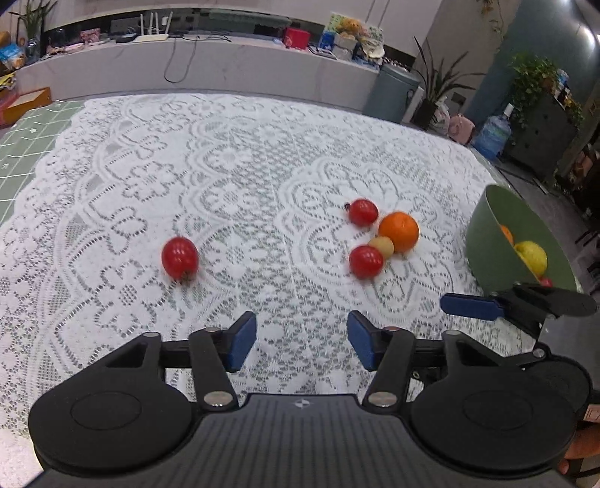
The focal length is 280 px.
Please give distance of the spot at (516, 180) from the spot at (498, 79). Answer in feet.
Approximately 3.3 ft.
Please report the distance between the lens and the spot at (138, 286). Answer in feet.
Approximately 0.6 ft.
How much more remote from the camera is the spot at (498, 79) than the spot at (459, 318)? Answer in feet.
Approximately 4.8 ft.
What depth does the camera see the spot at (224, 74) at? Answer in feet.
Approximately 4.4 ft.
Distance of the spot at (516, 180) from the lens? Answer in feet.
Approximately 6.7 ft.
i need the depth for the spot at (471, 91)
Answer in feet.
Approximately 6.2 ft.
